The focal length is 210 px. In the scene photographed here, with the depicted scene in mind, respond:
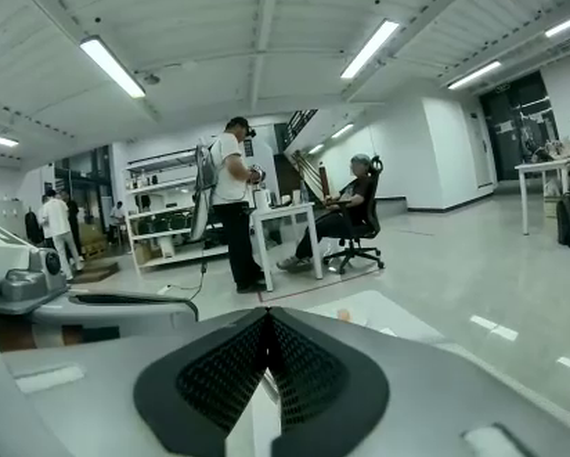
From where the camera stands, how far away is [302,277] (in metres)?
2.133

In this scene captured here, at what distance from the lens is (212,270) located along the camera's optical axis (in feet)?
9.105

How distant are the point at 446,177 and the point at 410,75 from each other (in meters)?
2.178

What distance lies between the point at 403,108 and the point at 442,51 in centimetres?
146.9

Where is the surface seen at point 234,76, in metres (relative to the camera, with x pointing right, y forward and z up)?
(-0.765, 2.692, 2.341)

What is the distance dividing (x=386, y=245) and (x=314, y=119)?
393.9 cm

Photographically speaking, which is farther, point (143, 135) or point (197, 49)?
point (143, 135)

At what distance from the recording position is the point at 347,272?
2.060 metres

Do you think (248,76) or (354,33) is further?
(248,76)

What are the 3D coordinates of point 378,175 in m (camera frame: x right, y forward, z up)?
(0.940, 1.962, 0.519)

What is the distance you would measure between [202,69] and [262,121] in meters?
3.523

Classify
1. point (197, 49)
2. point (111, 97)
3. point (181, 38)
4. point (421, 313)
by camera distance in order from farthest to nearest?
1. point (111, 97)
2. point (197, 49)
3. point (181, 38)
4. point (421, 313)

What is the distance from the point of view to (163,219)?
3.203m

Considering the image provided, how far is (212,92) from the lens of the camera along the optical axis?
299.4 centimetres

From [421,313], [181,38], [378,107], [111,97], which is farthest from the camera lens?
[378,107]

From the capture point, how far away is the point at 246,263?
195.1 cm

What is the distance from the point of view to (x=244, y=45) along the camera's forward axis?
202.8cm

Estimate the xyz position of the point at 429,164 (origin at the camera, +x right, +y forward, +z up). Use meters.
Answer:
(2.952, 3.674, 1.240)

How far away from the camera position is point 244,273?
6.417 feet

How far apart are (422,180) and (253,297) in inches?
162.95

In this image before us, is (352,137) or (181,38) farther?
(352,137)

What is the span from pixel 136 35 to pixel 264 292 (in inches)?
117.81

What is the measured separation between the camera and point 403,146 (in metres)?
4.145
